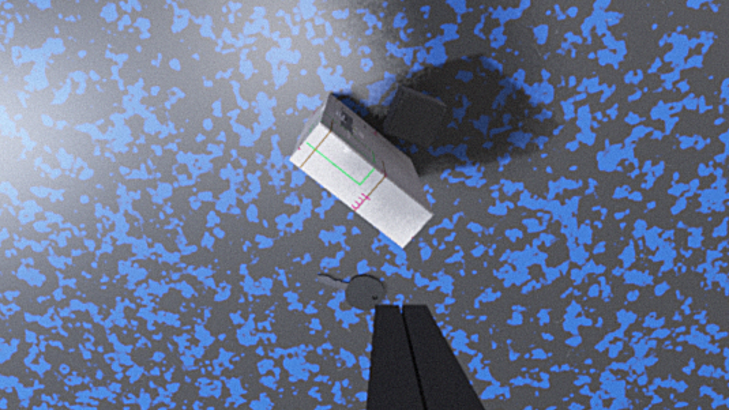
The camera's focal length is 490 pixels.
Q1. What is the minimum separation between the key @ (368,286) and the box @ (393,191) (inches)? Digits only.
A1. 3

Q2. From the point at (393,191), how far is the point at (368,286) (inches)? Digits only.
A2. 6

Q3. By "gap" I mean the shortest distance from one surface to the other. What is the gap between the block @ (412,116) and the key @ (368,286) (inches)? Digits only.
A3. 4

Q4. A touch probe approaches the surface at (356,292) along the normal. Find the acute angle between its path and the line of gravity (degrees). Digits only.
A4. 0

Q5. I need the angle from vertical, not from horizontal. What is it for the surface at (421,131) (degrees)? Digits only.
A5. 90

